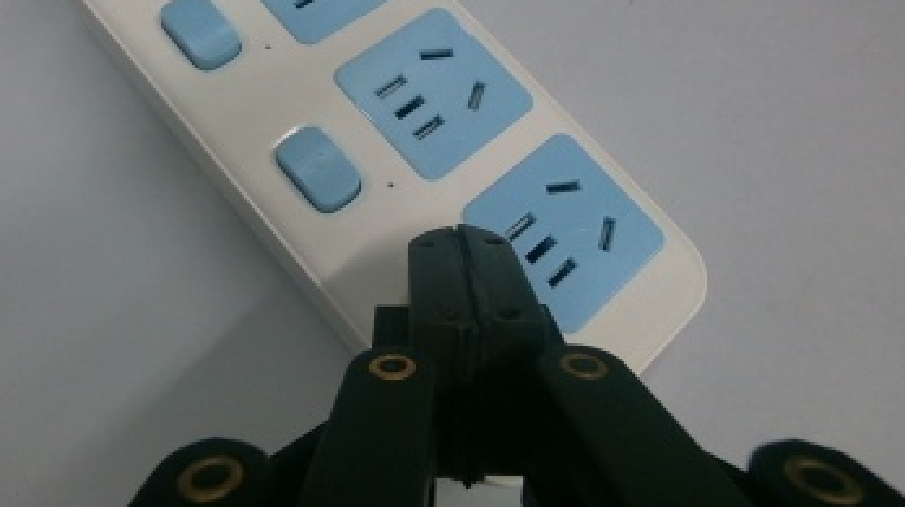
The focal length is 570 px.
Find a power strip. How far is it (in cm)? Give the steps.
Position in the image: (373, 131)
Endpoints: (258, 230), (471, 20)
Span in the image = sqrt((471 - 258)**2 + (230 - 20)**2) = 299 px
True span ~ 7.1 cm
Depth = focal length * true span / span in the image = 570 * 7.1 / 299 = 13.5 cm
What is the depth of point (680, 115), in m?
0.172
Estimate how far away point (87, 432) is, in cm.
12.4
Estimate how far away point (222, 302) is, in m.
0.136
